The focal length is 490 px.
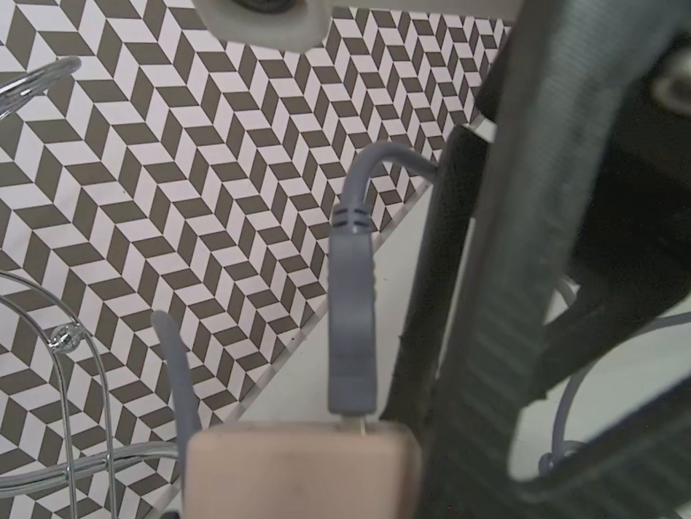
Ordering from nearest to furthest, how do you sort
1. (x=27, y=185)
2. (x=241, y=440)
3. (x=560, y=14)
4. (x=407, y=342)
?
(x=560, y=14) → (x=241, y=440) → (x=407, y=342) → (x=27, y=185)

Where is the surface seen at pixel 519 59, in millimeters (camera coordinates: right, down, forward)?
(22, -24, 67)

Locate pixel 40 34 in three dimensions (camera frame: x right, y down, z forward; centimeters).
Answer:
(-22.5, -15.5, 33.0)

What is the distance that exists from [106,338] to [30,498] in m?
0.136

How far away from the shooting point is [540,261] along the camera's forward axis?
0.219ft

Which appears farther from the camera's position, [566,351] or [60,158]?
[60,158]

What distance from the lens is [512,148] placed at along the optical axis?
0.212 feet

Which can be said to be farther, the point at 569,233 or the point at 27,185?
the point at 27,185

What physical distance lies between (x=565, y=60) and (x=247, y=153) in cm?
42.2

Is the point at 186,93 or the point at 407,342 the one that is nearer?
the point at 407,342

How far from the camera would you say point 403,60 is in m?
0.565

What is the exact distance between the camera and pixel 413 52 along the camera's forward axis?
22.58 inches

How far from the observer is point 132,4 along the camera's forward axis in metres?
0.368

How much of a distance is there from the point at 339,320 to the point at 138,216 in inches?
14.01

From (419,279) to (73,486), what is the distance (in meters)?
0.417

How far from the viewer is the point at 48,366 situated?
14.66 inches

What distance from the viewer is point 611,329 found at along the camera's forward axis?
0.115 m

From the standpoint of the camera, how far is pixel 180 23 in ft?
1.300

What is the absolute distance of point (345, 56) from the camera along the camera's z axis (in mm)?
515

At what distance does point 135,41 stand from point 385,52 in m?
0.279

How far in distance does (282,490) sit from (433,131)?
0.576 metres

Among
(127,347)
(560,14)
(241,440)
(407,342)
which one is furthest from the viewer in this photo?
(127,347)

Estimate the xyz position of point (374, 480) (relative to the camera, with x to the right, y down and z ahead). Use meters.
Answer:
(0.004, 0.034, 0.082)
